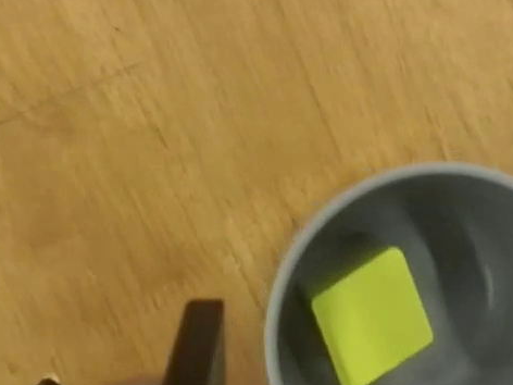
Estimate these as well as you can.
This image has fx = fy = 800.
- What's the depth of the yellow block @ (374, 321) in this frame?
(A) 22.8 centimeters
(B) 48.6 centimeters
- (A) 22.8 centimeters
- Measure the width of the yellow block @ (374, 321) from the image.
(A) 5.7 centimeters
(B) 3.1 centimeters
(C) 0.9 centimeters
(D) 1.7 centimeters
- (B) 3.1 centimeters
